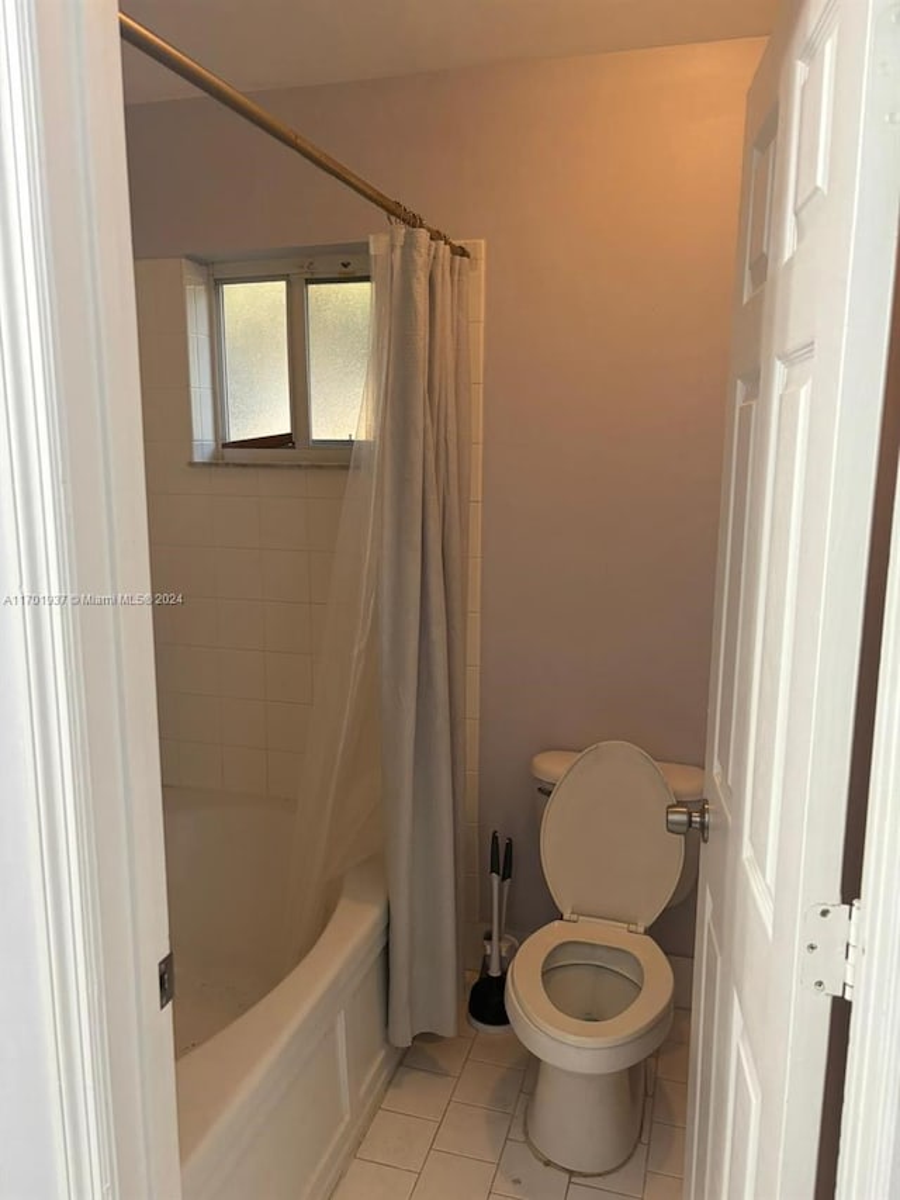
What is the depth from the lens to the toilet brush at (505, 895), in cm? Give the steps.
Edge pixels: (507, 836), (505, 967)
Real size across the line of sight ≈ 34.8 cm
Size in the image = √((507 - 505)² + (967 - 836)²) = 131 px
Focal length ≈ 900 px
Depth = focal length × real size / size in the image = 900 × 34.8 / 131 = 239.1 cm
